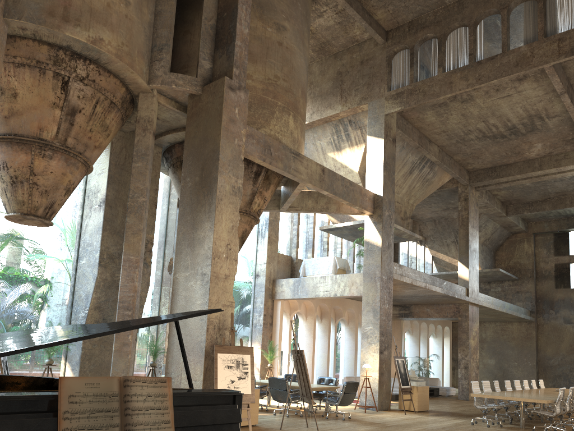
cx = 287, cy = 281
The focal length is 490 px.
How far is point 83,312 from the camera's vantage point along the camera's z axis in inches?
430

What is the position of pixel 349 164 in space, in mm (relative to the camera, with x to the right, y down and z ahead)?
(2188, -4107, 17242)

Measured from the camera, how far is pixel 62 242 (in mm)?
45519

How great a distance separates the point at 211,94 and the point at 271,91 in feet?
8.97

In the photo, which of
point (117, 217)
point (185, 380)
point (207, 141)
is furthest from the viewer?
point (117, 217)

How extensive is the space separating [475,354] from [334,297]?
26.0ft

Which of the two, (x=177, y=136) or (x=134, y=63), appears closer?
(x=134, y=63)

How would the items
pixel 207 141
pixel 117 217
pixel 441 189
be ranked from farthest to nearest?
pixel 441 189 → pixel 117 217 → pixel 207 141

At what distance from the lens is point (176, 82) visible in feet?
30.7

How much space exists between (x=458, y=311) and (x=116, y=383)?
19974 mm

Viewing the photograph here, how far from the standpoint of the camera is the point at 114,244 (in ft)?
36.4

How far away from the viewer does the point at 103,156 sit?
37.2ft

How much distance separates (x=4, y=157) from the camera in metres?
8.62

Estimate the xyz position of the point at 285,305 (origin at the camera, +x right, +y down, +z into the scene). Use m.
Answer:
(-0.07, 0.86, 18.07)

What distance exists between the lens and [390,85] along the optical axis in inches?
600

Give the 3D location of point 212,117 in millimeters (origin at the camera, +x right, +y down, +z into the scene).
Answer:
(-1388, -3073, 9207)

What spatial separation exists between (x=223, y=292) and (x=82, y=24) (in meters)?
4.99

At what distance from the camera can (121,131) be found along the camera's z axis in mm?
11399

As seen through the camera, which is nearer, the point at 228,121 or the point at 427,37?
the point at 228,121

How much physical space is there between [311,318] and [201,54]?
11174mm

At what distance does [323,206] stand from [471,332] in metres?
9.21

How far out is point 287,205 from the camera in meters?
14.2

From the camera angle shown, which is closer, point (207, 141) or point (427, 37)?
point (207, 141)
